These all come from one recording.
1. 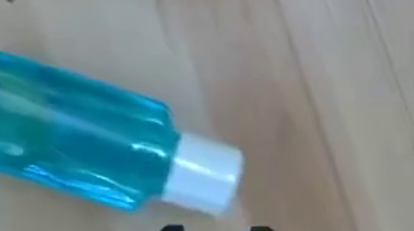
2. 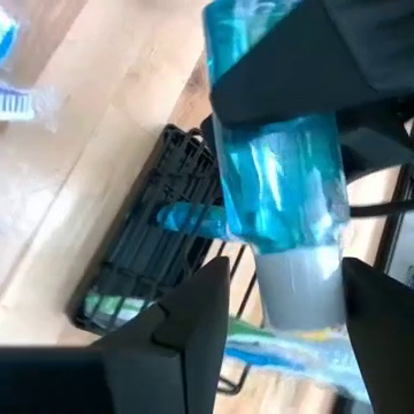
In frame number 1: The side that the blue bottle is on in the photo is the left.
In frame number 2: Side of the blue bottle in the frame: right.
